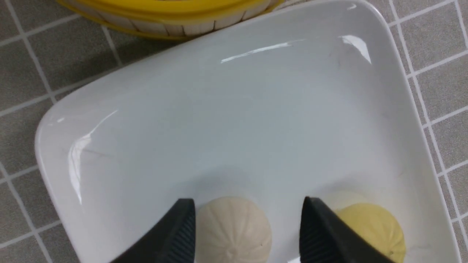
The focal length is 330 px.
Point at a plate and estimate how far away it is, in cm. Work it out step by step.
Location: (238, 120)
Edges: (64, 227), (420, 121)
Apparent span = sqrt((420 - 64)^2 + (227 - 121)^2) = 371 px
Physical span ≈ 25.8 cm
Depth = focal length * physical span / apparent span = 330 * 25.8 / 371 = 22.9 cm
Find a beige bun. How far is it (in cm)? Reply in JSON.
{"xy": [234, 230], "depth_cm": 22.5}
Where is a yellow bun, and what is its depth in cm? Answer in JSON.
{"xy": [373, 226], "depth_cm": 21.3}
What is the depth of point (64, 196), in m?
0.205
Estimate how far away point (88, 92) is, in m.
0.199
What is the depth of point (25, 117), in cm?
21.6
